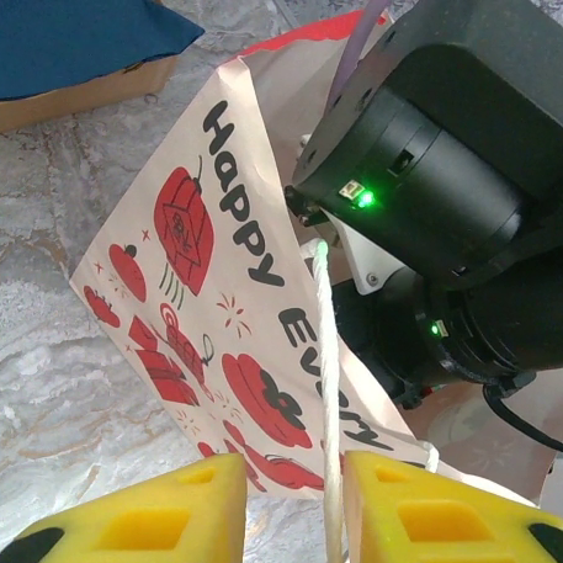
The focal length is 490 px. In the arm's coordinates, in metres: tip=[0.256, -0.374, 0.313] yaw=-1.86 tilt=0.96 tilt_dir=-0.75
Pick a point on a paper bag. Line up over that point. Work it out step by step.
Paper bag: pixel (194, 277)
Where the gripper would land: (61, 483)
Error right in the image ≈ 0.017 m
Error up in the image ≈ 0.089 m
Image right, in the arm's axes = (cos(yaw), sin(yaw)) = (cos(-1.86), sin(-1.86)) = (-0.285, -0.958)
Image up, in the arm's axes = (-sin(yaw), cos(yaw)) = (0.958, -0.285)
Move = error right · image right + error up · image up = 0.017 · (-0.285, -0.958) + 0.089 · (0.958, -0.285) = (0.080, -0.042) m
Target = tip + move = (0.256, -0.374) + (0.080, -0.042) = (0.336, -0.416) m
Length of the move = √(0.080² + (-0.042)²) = 0.090 m
Lined up to begin with (within 0.02 m)? 0.090 ≥ 0.02, so no
